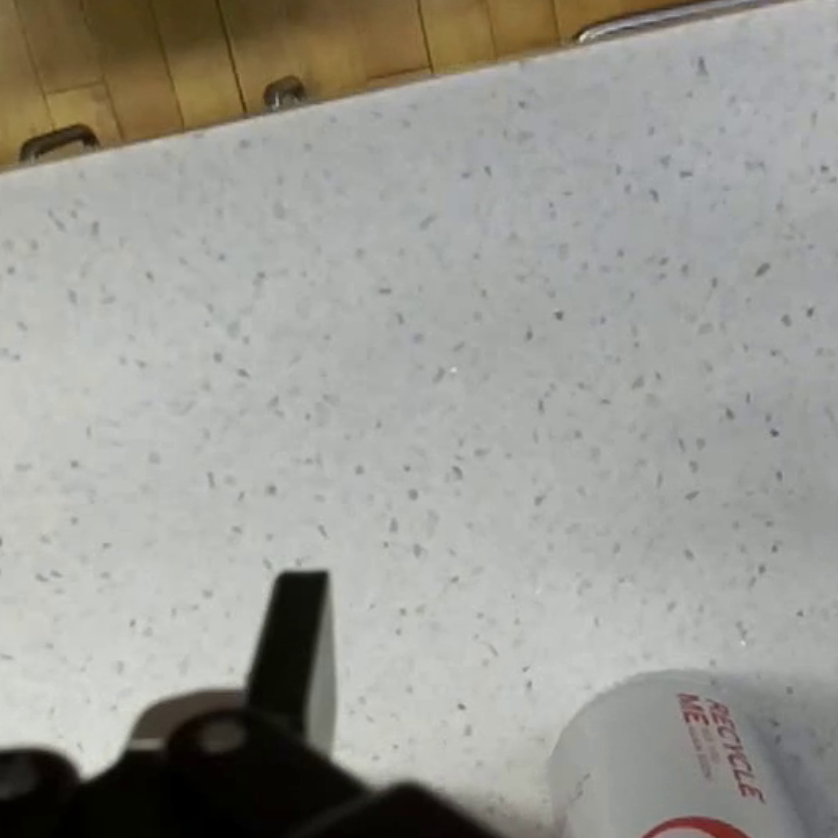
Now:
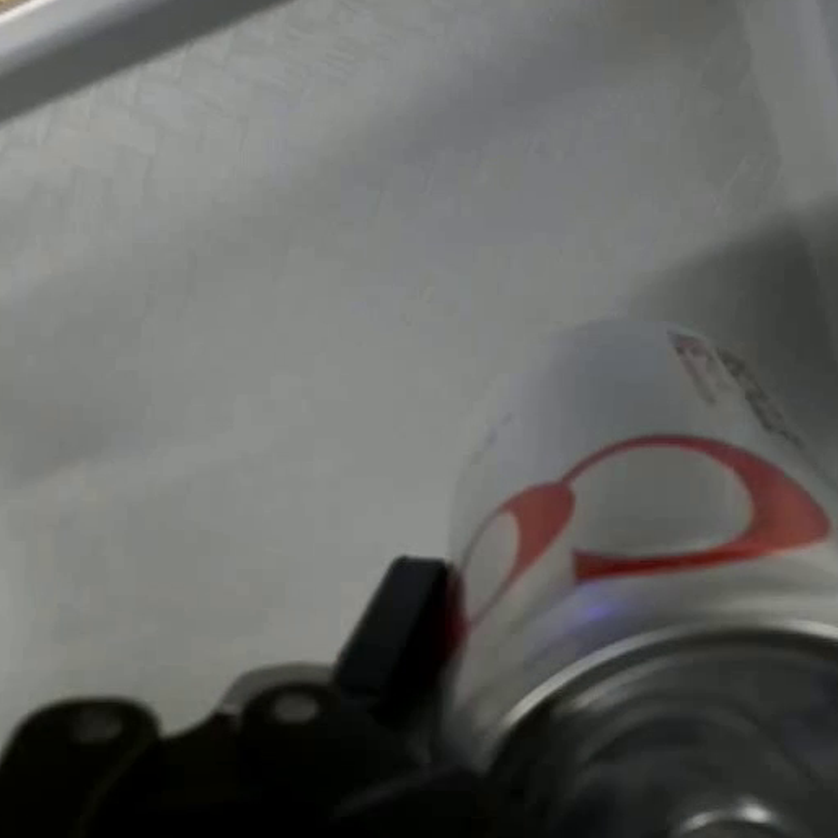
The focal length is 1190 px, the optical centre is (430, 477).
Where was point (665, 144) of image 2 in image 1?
out of view
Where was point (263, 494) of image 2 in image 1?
out of view
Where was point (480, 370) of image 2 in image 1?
out of view
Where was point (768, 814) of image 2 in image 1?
out of view
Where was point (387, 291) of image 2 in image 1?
out of view
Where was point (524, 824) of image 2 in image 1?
on the gripper
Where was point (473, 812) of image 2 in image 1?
on the gripper
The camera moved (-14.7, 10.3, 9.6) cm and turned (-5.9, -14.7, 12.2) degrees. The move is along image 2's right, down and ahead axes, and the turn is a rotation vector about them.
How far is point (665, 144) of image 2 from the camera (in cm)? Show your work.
Match in image 1: out of view, so can't triangulate
Depth by eye: about 24.6 cm
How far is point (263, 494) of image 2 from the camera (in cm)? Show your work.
Match in image 1: out of view, so can't triangulate
Depth by eye: about 30.0 cm
